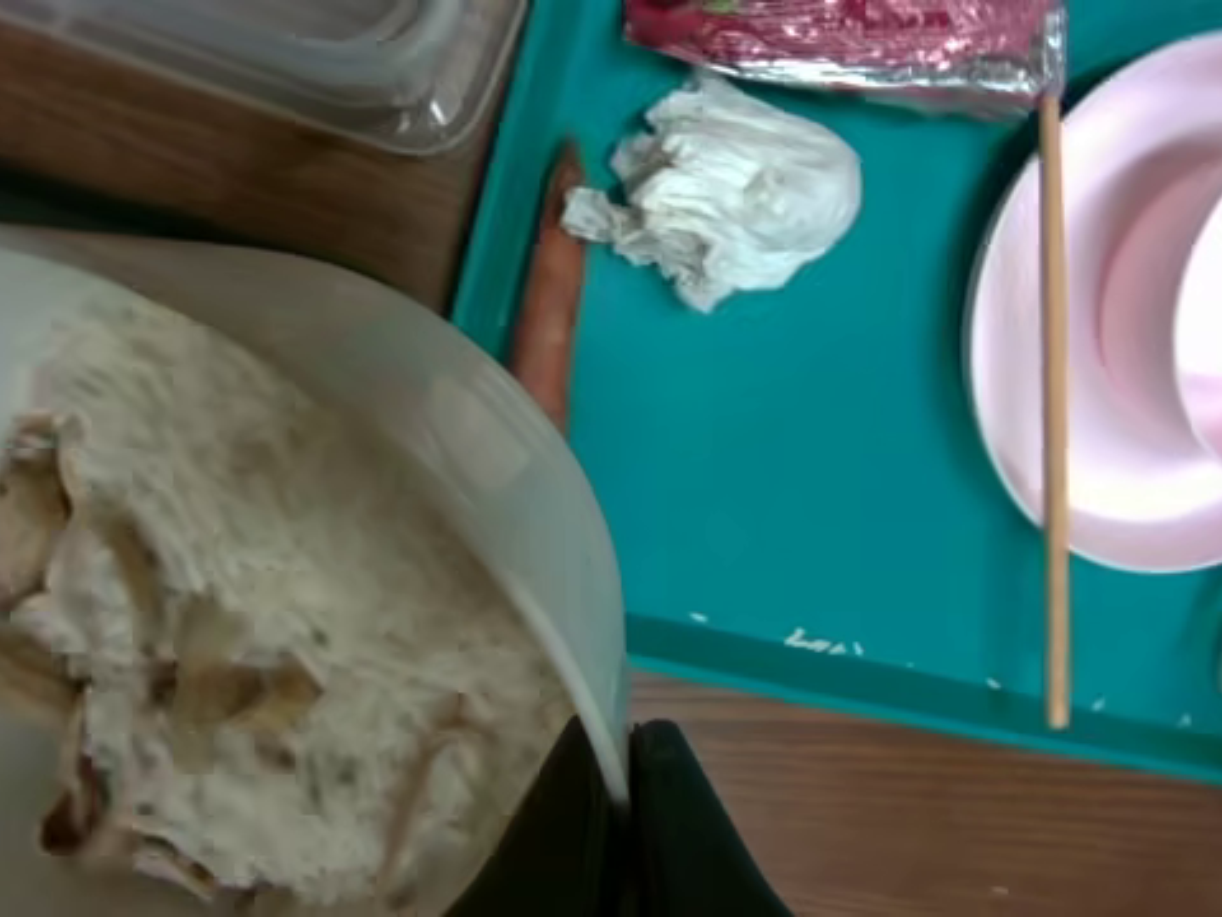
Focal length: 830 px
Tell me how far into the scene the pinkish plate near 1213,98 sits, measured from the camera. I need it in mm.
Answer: 277
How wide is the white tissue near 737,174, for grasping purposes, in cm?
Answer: 6.7
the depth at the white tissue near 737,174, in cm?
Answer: 23.3
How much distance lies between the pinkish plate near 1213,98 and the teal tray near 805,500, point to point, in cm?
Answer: 19.3
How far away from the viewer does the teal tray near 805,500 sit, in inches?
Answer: 11.7
